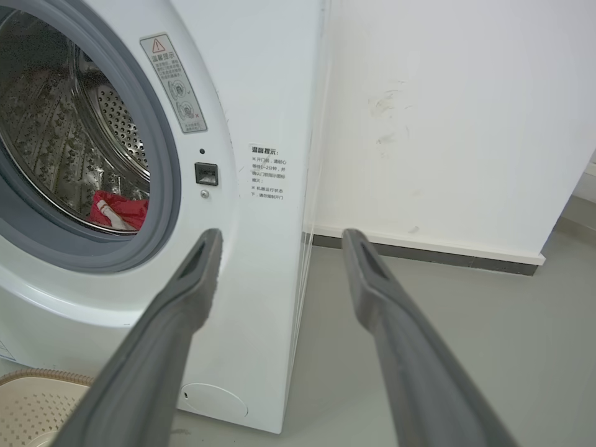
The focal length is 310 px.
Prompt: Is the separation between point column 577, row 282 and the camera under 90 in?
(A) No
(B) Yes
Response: B

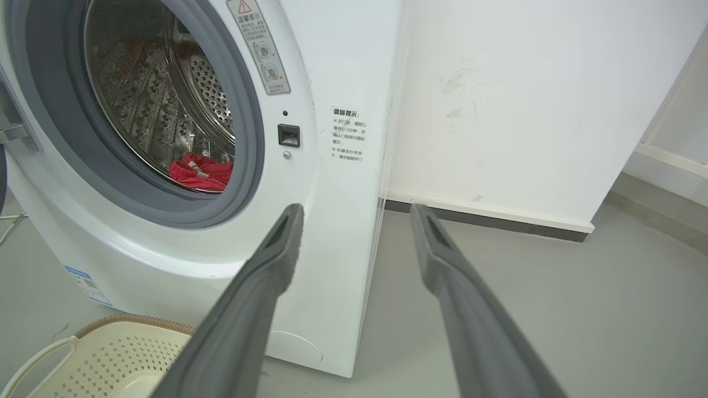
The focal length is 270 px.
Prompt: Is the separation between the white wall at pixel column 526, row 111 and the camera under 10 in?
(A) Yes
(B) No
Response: B

